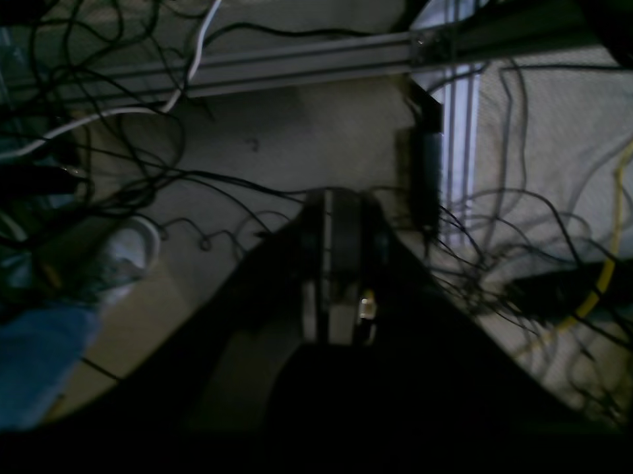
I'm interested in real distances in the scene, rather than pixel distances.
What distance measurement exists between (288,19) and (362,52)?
159 mm

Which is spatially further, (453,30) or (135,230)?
(135,230)

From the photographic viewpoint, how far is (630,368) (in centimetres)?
100.1

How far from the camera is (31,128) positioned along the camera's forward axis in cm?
63.9

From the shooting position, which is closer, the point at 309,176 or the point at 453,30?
the point at 453,30

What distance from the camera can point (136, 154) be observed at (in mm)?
819

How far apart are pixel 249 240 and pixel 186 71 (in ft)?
1.267

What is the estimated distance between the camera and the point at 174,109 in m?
0.773

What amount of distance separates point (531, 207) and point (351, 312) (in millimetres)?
881

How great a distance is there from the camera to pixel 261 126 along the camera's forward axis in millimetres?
770

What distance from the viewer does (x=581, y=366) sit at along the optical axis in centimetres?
100.6

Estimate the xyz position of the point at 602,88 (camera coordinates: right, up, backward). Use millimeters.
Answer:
(595, 310, -712)

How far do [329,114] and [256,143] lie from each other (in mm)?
170

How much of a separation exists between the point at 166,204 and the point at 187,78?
0.318 metres

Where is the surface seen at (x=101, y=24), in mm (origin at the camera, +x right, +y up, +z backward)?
(-385, 383, -662)

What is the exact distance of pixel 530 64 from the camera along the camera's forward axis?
2.327 ft

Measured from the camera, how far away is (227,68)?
0.630 m

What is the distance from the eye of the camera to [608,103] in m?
0.722

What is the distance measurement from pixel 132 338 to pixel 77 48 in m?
0.708

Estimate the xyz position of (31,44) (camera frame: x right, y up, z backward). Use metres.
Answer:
(-0.489, 0.331, -0.635)
